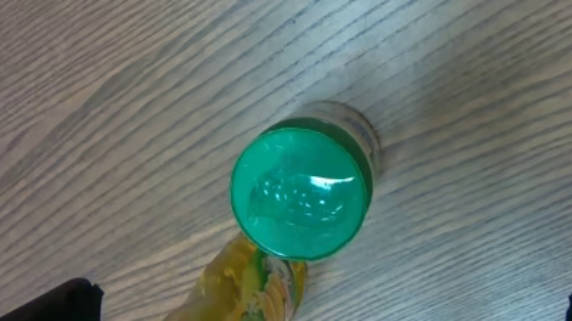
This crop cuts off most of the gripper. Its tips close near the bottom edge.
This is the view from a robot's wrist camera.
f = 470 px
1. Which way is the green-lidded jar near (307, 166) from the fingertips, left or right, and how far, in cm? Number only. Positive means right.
-2
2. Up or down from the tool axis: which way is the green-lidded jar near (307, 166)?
down
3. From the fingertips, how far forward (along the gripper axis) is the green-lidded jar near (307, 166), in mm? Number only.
112
